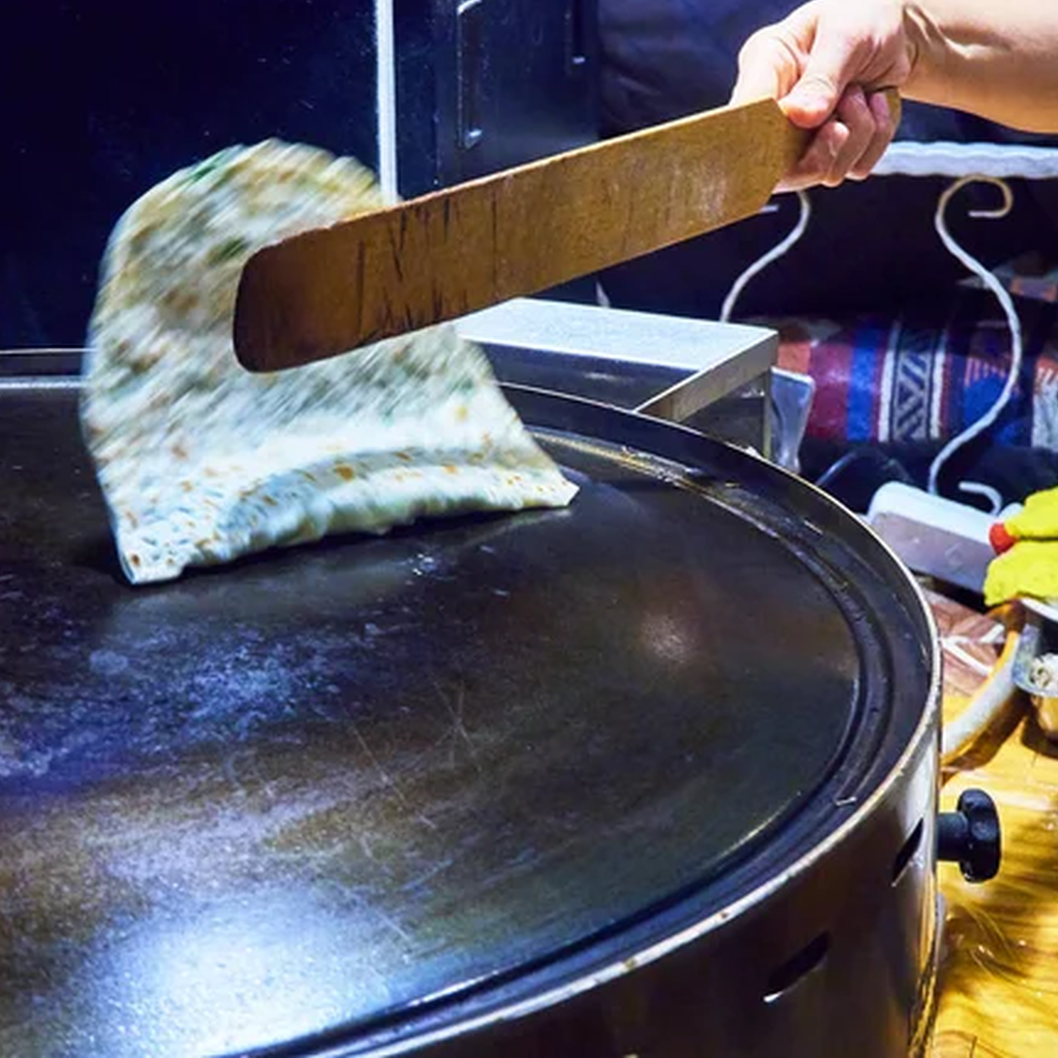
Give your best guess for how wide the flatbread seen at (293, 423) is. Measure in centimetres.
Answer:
25.0 centimetres
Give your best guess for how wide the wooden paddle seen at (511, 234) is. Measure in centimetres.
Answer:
5.9 centimetres
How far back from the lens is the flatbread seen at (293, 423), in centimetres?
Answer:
127.8 centimetres
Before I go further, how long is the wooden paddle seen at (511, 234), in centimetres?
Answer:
33.0 centimetres
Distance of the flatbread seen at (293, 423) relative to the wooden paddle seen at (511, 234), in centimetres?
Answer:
15.9 centimetres
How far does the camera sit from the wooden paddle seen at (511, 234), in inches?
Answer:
47.3 inches
